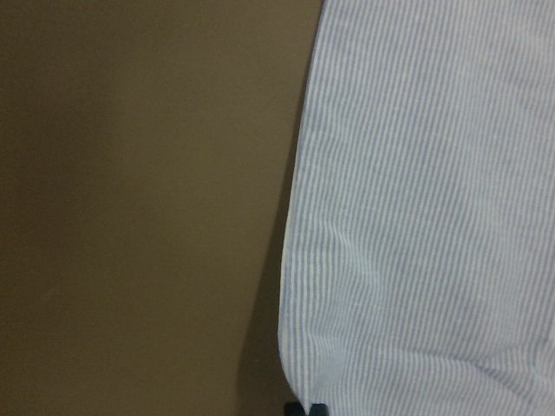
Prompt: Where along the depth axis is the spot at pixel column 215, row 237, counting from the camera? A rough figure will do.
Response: 0.17 m

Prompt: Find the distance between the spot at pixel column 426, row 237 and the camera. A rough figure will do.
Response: 0.18 m

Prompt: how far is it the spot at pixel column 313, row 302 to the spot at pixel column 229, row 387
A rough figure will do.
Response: 0.05 m

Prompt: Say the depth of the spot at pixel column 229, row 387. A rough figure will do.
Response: 0.17 m

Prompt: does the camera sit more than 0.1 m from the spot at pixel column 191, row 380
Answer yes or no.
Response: yes

